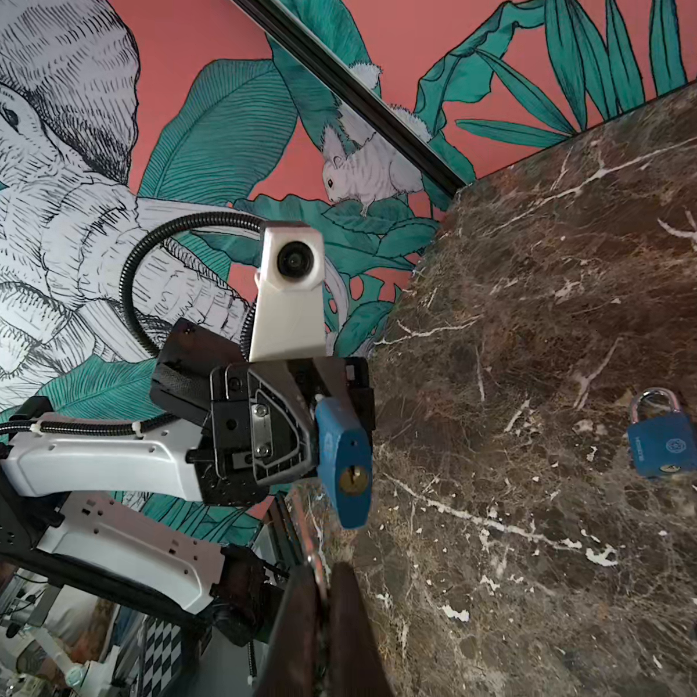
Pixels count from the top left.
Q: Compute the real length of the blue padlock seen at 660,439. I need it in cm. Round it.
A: 6
